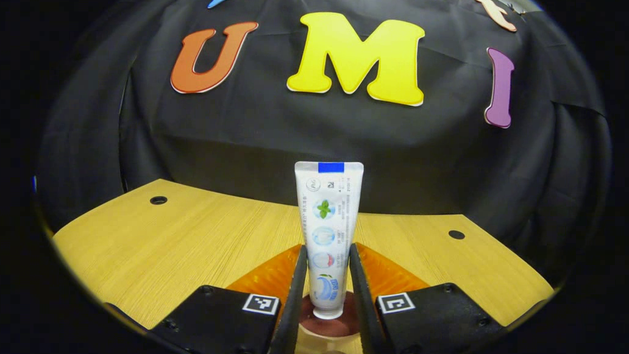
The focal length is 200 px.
Roughly how far is the spot at <286, 28> from the spot at <238, 272> in the actual scene (centimeters)?
about 65.6 centimeters

What is the distance between the spot at <389, 278> and the spot at <177, 234>, measured point to point (centimeters)?
about 41.4 centimeters

What's the depth of the spot at <238, 272> in this frame (centimeters)?
about 27.6 centimeters

Which is the more distant of the spot at <389, 278> and the spot at <286, 28>?
the spot at <286, 28>

Need depth of the spot at <188, 202> from the camera. Report lengths in centimeters.
about 45.3 centimeters

Depth to the spot at <177, 234>, please. Report lengths in centimeters.
about 32.1 centimeters

Guess how far the spot at <384, 163> is from the lens. Report lengths in centimeters.
about 49.3 centimeters

Tell me how far into the scene the spot at <373, 95> sits, measured from the camera. Report lengths in centimeters.
about 43.4 centimeters

